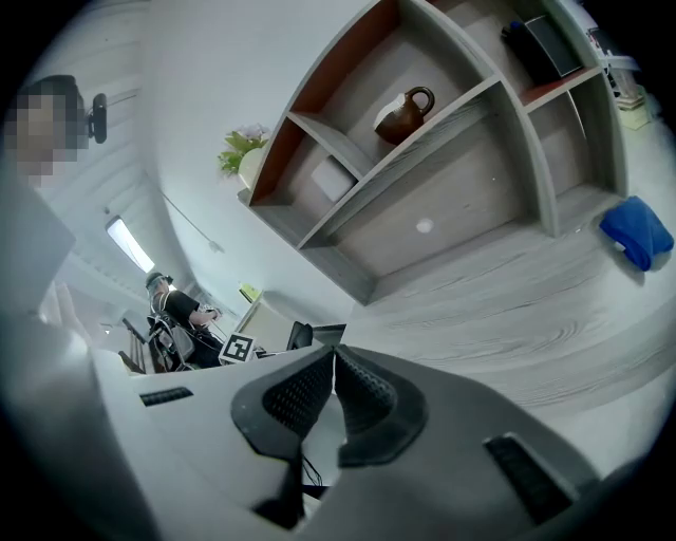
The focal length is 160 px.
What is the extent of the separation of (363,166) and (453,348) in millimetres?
429

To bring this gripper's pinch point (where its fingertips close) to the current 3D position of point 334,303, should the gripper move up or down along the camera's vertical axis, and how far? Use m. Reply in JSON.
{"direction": "down", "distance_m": 0.183}

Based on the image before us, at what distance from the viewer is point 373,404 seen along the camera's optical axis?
2.67 inches

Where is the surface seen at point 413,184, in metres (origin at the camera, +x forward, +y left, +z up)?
(0.374, -0.201, 0.226)

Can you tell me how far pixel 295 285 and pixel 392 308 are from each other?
79.0cm

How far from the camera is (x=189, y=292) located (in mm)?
3229

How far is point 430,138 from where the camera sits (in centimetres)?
26.6

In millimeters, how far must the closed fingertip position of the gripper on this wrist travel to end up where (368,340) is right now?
411

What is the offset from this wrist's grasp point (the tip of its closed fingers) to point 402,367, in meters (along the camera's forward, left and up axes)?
(-0.029, -0.043, -0.002)

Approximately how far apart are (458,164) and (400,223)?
23.2 cm

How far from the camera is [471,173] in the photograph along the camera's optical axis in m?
0.291

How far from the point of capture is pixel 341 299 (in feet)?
3.254

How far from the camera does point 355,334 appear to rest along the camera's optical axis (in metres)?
0.536

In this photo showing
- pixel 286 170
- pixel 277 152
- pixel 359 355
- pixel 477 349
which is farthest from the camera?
pixel 286 170

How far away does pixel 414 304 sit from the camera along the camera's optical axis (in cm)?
42.7

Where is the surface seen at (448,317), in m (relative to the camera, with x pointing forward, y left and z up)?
(0.319, -0.255, -0.112)

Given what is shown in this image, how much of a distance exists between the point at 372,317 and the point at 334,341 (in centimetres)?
97.8

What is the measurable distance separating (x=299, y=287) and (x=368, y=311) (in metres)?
0.665

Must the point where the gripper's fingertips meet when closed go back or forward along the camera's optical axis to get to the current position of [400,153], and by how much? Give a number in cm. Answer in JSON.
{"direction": "forward", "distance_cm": 13.5}

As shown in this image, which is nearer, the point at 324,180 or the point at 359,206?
the point at 324,180

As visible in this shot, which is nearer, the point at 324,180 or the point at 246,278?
the point at 324,180

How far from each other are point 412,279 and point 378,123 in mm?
446

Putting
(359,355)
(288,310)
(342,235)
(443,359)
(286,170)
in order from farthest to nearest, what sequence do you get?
(288,310) → (342,235) → (286,170) → (443,359) → (359,355)

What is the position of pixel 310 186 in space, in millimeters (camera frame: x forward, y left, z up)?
(486, 92, 271)

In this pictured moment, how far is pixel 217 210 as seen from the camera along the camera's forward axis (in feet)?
2.810

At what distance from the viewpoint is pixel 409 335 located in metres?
0.371

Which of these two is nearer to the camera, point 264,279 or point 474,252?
point 474,252
